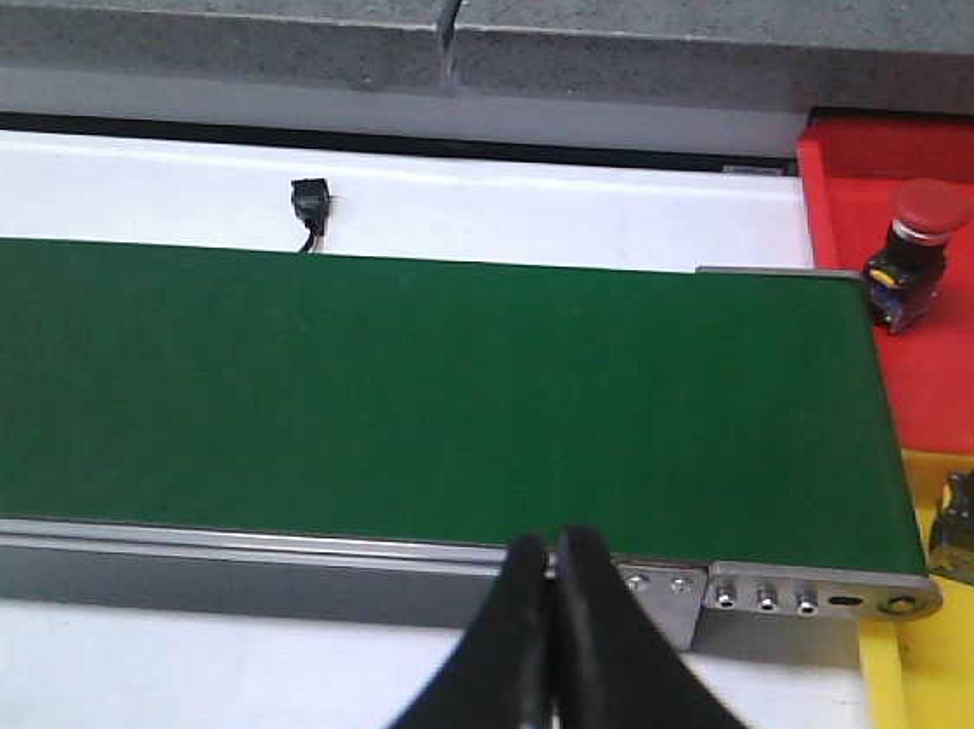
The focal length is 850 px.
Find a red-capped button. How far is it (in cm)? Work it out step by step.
Pixel: (929, 205)
Opposite edges: (893, 206), (971, 206)
Apparent size = 971 - 893 = 78 px
True size ≈ 3.6 cm
Distance = focal length · true size / apparent size = 850 · 3.6 / 78 = 39.2 cm
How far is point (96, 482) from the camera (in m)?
0.325
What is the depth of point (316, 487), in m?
0.323
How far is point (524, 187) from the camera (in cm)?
54.9
